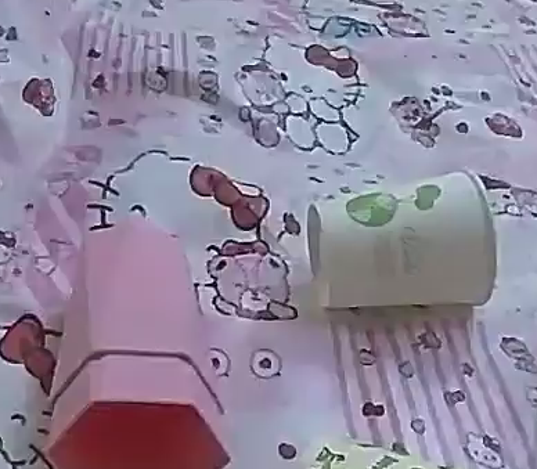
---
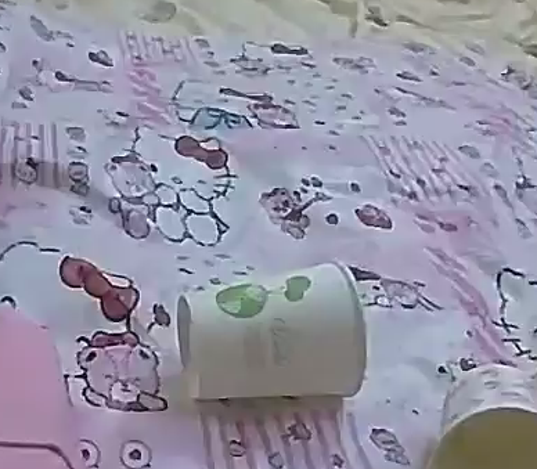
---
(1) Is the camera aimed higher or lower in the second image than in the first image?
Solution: higher
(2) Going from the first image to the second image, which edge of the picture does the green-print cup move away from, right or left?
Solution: right
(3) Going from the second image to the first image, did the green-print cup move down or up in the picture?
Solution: up
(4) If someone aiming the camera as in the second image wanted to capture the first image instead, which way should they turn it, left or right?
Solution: left
